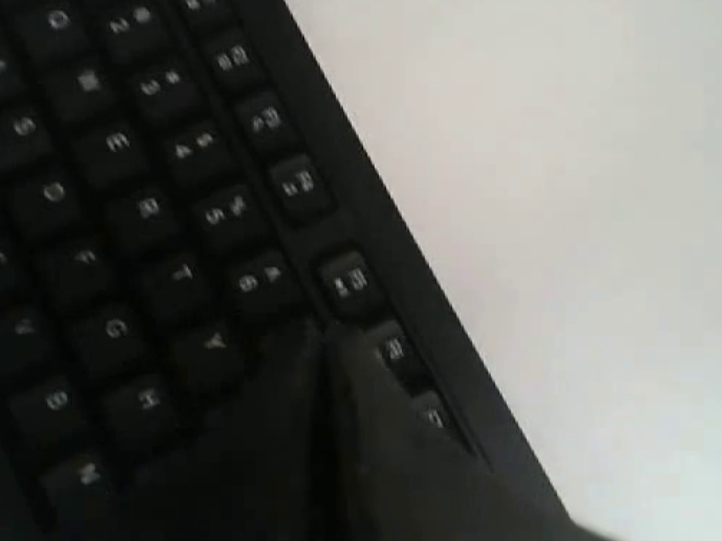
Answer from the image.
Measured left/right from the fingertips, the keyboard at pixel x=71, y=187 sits 2.3 inches left.
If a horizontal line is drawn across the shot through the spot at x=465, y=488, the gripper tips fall above it.
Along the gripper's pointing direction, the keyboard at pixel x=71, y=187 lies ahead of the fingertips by 2.5 inches.
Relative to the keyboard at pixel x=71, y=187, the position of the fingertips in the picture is lower.
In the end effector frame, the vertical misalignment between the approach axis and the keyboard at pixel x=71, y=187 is 0.8 inches up.
